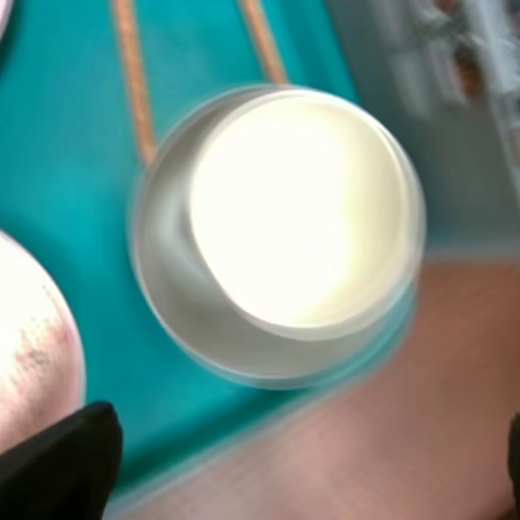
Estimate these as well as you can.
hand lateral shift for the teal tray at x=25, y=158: 126 millimeters left
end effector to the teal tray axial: 129 millimeters
